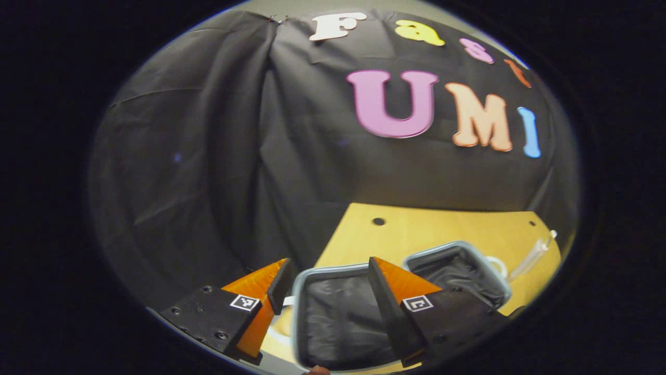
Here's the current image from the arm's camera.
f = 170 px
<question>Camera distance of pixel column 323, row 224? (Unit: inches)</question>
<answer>33.3 inches</answer>
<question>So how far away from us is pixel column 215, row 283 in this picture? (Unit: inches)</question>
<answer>19.1 inches</answer>
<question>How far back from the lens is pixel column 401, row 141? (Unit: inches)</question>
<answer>21.3 inches</answer>
